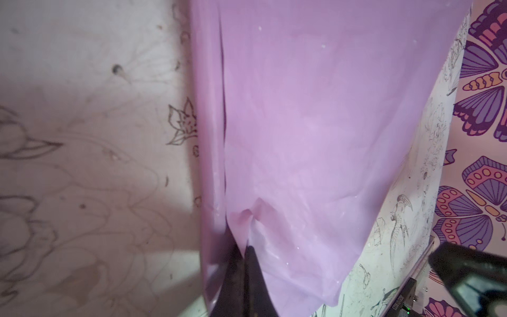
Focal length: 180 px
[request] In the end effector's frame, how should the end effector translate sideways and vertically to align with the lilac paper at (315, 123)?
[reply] Shift 3.8 centimeters to the right and 6.0 centimeters up.
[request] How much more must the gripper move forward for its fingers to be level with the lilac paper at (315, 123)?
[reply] About 2.6 centimeters along the axis.
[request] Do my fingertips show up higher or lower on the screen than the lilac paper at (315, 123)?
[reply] The fingertips are lower in the frame.
